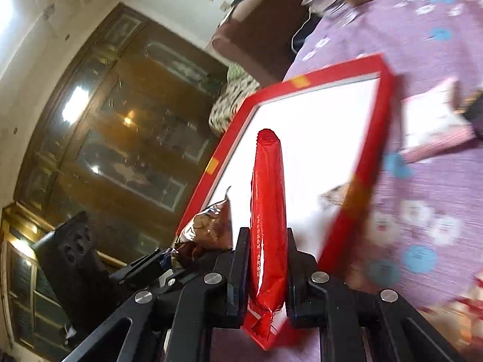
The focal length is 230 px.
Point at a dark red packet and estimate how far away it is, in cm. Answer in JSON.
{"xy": [268, 205], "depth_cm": 9.9}
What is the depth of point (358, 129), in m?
0.184
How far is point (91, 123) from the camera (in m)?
2.288
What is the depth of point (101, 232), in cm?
250.5
